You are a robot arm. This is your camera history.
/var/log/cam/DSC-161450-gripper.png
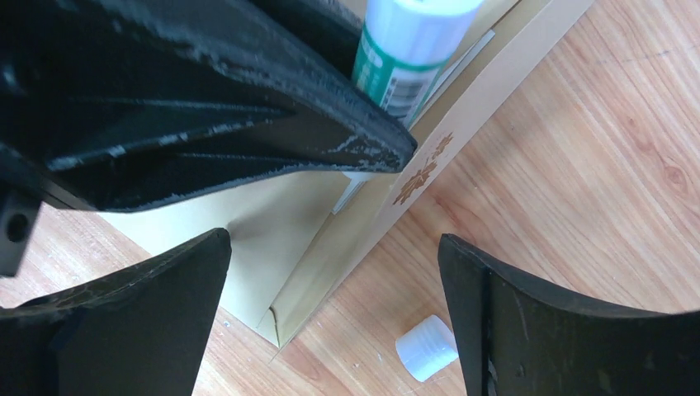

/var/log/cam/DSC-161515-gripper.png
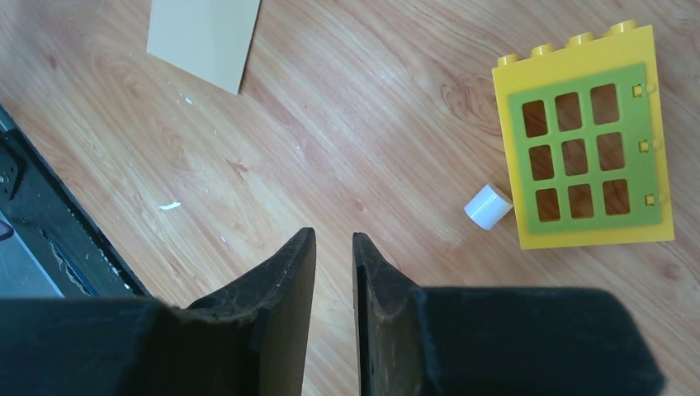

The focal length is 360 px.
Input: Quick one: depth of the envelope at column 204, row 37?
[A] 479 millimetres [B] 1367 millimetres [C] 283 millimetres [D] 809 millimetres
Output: C
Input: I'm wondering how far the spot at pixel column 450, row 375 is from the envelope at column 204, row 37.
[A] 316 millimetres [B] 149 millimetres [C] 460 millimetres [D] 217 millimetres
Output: A
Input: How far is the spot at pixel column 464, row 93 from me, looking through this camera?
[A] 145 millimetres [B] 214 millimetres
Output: B
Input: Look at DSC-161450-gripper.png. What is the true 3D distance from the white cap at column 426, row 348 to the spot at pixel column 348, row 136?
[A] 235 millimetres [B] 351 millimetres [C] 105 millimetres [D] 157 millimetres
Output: C
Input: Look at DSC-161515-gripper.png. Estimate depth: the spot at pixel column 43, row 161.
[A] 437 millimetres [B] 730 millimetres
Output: A
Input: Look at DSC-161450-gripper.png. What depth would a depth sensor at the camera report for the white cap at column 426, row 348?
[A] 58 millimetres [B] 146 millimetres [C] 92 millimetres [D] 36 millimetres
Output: B
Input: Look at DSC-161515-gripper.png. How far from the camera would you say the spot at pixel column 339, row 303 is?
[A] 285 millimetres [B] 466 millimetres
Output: A
